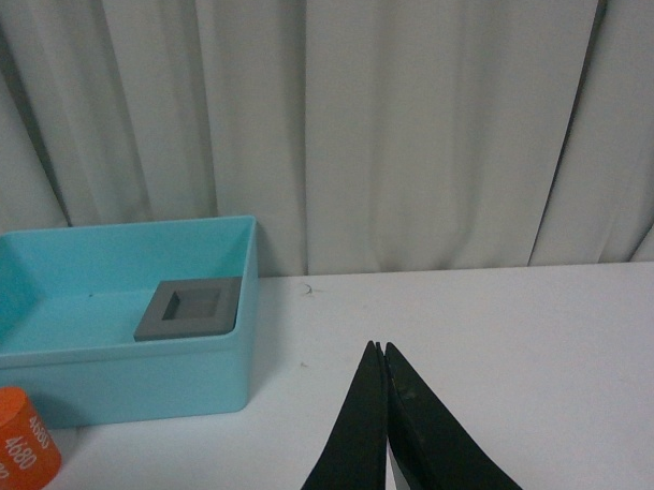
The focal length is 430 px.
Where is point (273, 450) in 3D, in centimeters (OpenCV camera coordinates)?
(-4.7, 18.2, 37.1)

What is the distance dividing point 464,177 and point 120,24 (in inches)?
16.59

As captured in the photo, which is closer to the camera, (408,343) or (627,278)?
(408,343)

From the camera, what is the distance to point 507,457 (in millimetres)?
361

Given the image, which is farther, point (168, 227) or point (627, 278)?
point (627, 278)

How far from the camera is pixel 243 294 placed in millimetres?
403

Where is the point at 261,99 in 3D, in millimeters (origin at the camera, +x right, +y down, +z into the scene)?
(-73, -163, 481)

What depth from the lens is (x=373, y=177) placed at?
0.53 meters

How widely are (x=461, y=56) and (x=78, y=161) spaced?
46.3cm

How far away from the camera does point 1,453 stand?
1.028ft

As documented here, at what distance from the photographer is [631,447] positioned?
0.36m

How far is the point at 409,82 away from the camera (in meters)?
0.48

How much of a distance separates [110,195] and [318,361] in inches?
13.11

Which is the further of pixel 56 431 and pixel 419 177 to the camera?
pixel 419 177

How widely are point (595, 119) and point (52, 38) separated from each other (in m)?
0.59

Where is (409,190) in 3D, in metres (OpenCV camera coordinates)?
(0.106, -0.070, 0.550)

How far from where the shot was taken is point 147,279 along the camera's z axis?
579 millimetres

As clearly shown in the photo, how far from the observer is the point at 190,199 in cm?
54.7

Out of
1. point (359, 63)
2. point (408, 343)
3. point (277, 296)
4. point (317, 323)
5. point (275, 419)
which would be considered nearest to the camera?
point (275, 419)

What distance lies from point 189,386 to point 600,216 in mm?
549

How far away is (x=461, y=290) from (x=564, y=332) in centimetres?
13.3

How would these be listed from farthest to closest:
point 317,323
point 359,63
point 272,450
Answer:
point 317,323 → point 359,63 → point 272,450

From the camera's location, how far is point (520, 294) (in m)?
0.56
